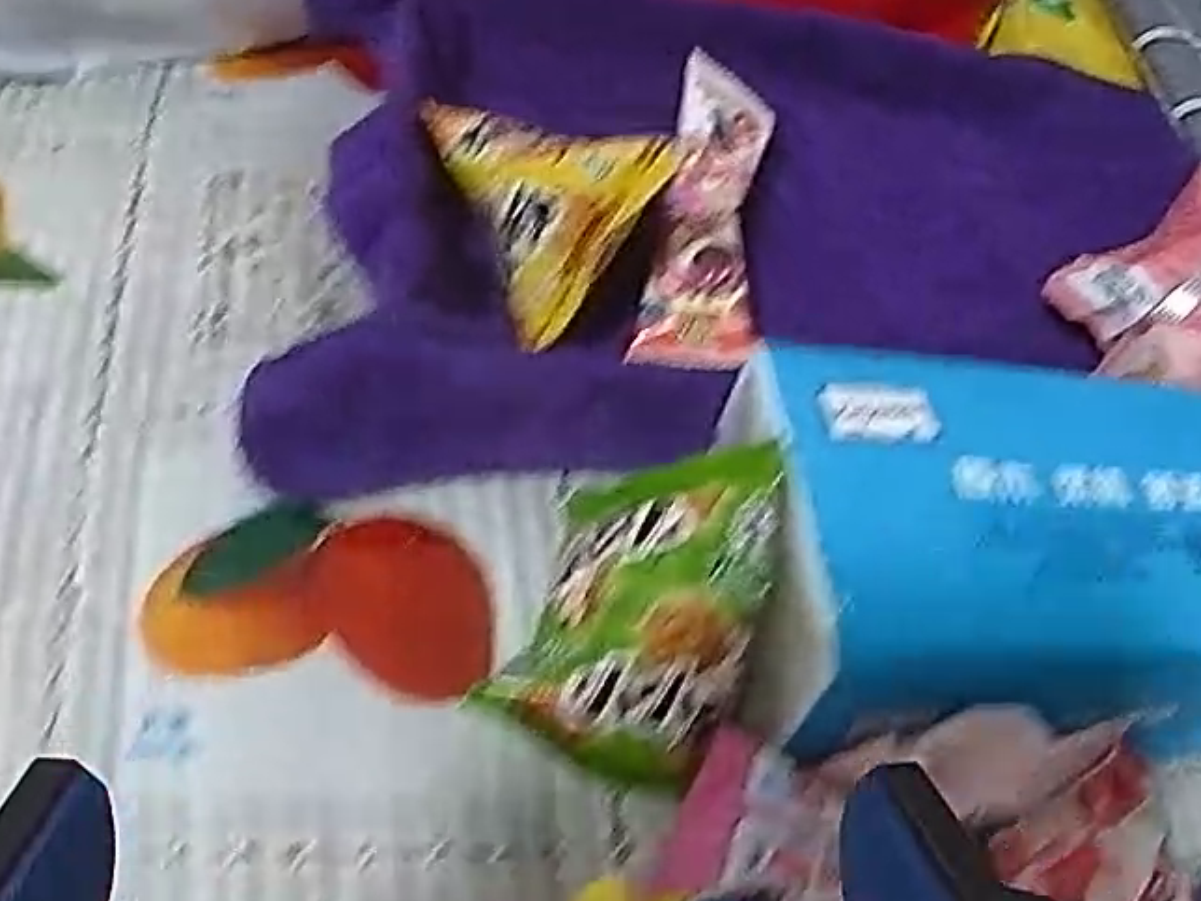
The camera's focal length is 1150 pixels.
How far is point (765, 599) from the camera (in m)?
0.238
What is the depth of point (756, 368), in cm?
25.5
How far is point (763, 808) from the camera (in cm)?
21.3
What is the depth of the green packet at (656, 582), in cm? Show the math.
Real span ≈ 7.3 cm
Edges: (571, 764), (720, 450)
Apparent span = √((720 − 571)² + (764 − 450)²) = 348 px
Distance from the camera = focal length × real span ÷ apparent span = 1150 × 7.3 ÷ 348 = 24.1 cm
